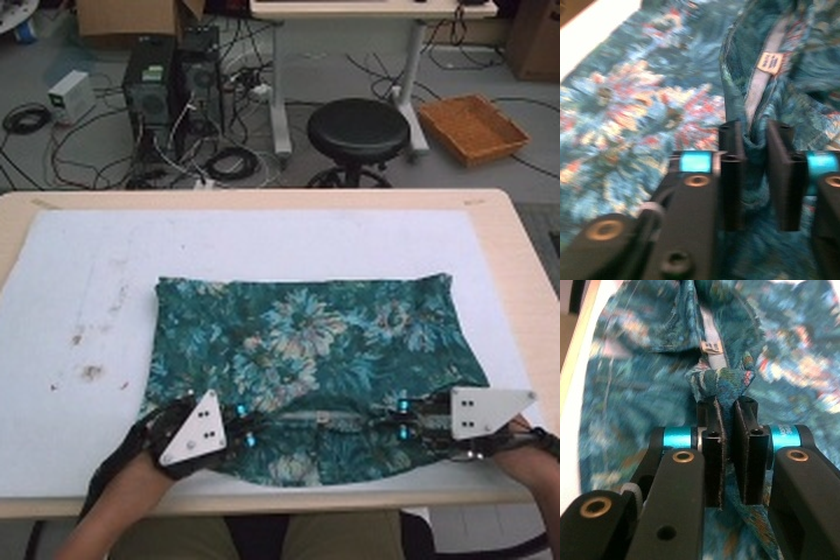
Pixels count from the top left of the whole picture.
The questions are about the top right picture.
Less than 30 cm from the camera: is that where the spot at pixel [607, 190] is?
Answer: yes
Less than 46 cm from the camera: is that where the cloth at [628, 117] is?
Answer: yes
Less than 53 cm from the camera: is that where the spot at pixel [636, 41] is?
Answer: yes
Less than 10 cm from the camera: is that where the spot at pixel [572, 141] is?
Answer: no
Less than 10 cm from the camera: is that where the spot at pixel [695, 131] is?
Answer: no
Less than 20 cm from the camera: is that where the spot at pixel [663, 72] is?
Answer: no
